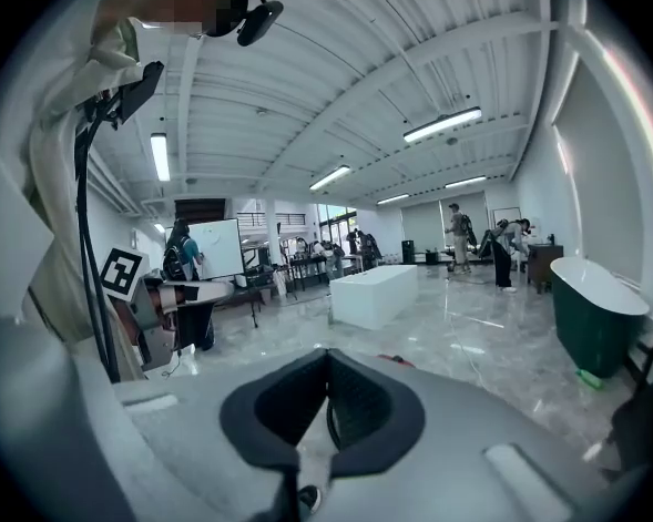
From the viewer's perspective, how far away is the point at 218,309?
338.0cm

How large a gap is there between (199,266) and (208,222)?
70.9cm

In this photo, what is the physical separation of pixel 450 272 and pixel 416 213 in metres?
2.304

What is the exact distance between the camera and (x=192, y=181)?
2.428m

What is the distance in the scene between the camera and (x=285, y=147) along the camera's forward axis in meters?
2.618

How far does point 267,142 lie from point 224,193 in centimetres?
184.4

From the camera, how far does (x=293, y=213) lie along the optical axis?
548.4 cm

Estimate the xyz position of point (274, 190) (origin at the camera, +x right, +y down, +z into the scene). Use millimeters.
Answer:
(-1408, -1921, 4196)

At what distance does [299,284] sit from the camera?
4754 mm

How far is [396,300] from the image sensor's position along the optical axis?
6.989ft

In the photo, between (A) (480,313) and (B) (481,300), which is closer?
(A) (480,313)

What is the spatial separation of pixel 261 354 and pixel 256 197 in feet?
12.187

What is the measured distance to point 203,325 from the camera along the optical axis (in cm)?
21.5

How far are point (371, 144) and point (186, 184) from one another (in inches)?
147.58

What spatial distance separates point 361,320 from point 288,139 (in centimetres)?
301.3

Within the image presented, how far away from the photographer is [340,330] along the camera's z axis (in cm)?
196.9

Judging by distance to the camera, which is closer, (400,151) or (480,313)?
(480,313)

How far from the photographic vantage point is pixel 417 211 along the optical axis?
17.129 feet

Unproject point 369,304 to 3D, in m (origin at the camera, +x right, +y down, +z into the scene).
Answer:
(0.501, 0.502, 1.850)

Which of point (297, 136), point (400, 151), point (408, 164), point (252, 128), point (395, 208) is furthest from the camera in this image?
point (395, 208)

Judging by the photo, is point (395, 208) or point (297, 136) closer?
point (297, 136)

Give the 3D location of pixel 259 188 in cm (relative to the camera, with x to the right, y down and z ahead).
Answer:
(-164.2, -178.4, 377.1)

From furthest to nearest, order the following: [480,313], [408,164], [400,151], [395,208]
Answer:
[395,208], [408,164], [400,151], [480,313]
